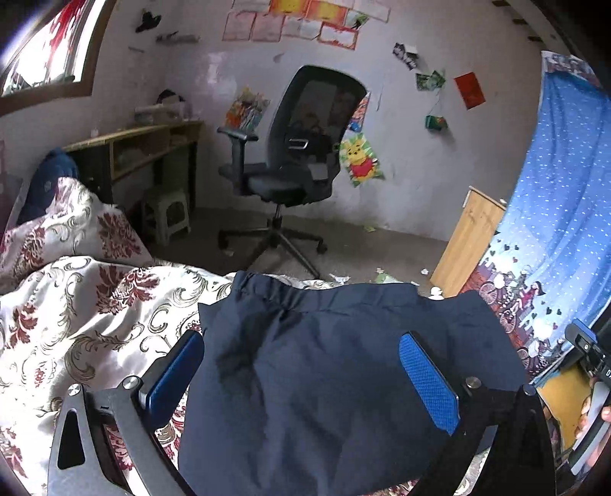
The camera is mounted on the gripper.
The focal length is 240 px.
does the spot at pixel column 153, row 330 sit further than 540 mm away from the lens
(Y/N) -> N
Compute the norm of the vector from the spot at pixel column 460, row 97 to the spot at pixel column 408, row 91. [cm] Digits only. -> 57.6
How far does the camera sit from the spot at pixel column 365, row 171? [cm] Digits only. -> 173.9
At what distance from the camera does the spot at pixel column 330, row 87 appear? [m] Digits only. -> 0.687
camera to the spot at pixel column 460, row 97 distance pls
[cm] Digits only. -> 131.5
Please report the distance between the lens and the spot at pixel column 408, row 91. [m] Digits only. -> 1.338
